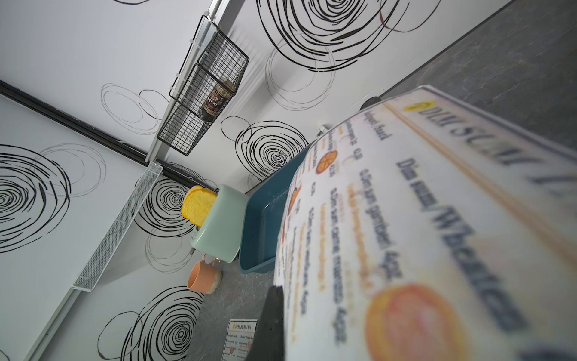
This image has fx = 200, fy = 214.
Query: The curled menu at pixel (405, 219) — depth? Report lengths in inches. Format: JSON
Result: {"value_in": 2.3}
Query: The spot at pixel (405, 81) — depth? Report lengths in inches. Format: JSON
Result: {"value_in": 19.2}
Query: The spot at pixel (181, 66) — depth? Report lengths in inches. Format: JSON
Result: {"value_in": 21.5}
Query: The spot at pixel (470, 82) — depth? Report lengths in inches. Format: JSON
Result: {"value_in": 14.1}
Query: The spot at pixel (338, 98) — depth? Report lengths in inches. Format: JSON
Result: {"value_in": 23.3}
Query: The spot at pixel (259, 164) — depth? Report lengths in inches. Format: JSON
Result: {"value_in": 34.0}
